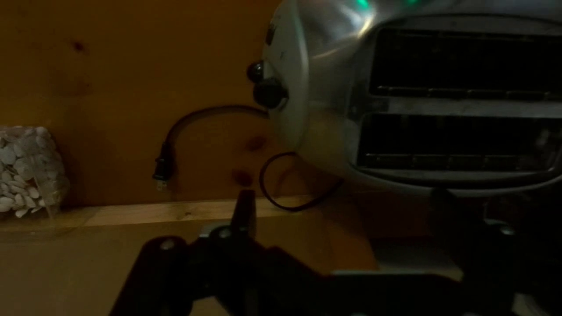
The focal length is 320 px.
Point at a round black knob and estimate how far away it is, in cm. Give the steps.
Location: (270, 92)
Endpoints: (257, 103), (280, 83)
Apparent size = √((280 − 257)² + (103 − 83)²) = 30 px
Physical size ≈ 2.2 cm
Depth = focal length × physical size / apparent size = 320 × 2.2 / 30 = 23.5 cm
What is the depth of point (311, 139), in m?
0.22
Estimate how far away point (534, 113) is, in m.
0.21
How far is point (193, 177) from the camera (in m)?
0.43
